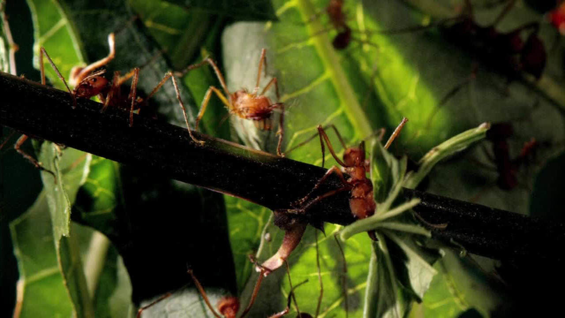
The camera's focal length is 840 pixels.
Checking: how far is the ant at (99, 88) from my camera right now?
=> 6.4 cm
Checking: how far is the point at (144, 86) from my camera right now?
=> 7.0 cm
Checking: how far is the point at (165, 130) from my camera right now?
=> 5.5 cm
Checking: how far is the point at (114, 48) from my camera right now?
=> 7.2 cm
